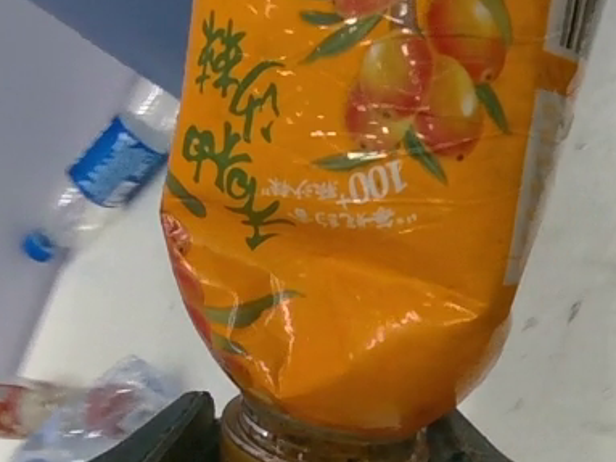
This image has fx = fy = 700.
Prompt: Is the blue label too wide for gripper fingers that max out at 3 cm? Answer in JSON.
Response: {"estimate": true}

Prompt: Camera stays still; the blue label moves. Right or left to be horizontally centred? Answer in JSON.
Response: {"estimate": "right"}

